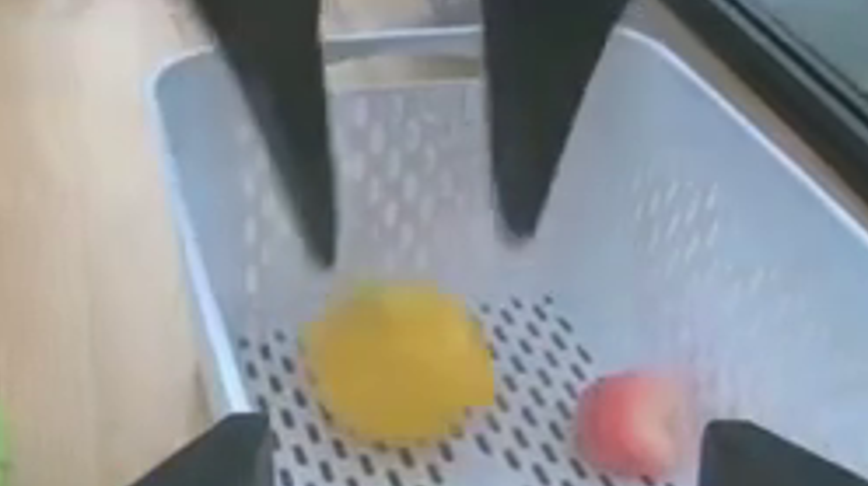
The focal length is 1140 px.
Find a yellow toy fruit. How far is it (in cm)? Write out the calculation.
Position in the image: (397, 361)
Edges: (302, 363), (491, 363)
Span in the image = 491 - 302 = 189 px
Real span ≈ 5.1 cm
Depth = focal length × real span / span in the image = 1140 × 5.1 / 189 = 30.8 cm
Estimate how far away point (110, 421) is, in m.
0.319
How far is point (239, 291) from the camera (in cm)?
34.4
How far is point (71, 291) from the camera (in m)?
0.362
